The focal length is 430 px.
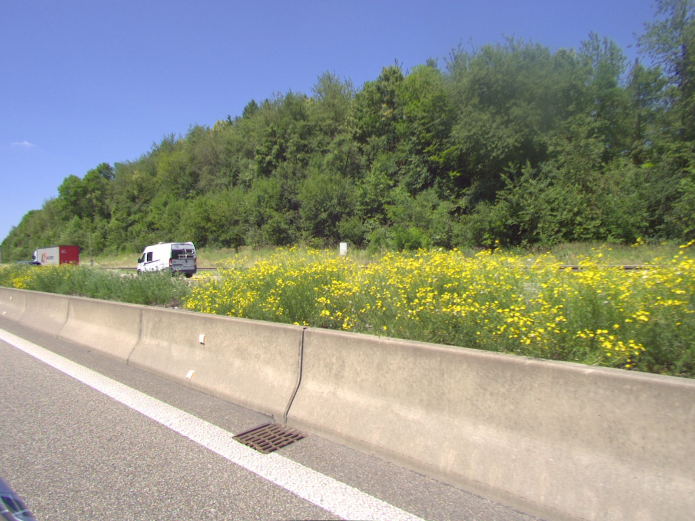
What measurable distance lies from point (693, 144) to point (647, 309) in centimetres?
3311

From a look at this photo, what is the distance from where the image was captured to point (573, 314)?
113 inches

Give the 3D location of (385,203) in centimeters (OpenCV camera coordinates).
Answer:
(345, -514, 4013)

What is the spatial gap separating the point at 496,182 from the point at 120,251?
66.8m

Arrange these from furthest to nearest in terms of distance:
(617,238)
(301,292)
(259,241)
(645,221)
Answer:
1. (259,241)
2. (645,221)
3. (617,238)
4. (301,292)

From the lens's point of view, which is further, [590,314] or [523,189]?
[523,189]

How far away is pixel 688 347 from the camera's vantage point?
2842mm

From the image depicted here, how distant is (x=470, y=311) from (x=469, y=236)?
30.6 m

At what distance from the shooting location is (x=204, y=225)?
54.6 m

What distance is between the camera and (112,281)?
30.2 feet

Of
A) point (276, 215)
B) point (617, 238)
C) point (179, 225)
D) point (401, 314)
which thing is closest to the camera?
point (401, 314)

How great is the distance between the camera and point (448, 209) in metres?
36.3

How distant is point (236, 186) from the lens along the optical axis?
230ft

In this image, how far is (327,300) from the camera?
4.44 m

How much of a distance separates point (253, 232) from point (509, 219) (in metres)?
28.6

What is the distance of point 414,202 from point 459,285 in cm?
3556

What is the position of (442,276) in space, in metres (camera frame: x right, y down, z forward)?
(0.82, 0.14, 3.83)

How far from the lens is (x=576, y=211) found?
89.6 feet

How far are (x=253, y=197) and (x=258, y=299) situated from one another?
51.6 meters

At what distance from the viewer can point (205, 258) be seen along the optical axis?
28.5 metres

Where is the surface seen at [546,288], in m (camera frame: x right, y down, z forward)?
(1.54, 0.21, 3.42)

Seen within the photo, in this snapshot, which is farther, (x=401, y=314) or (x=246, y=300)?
(x=246, y=300)
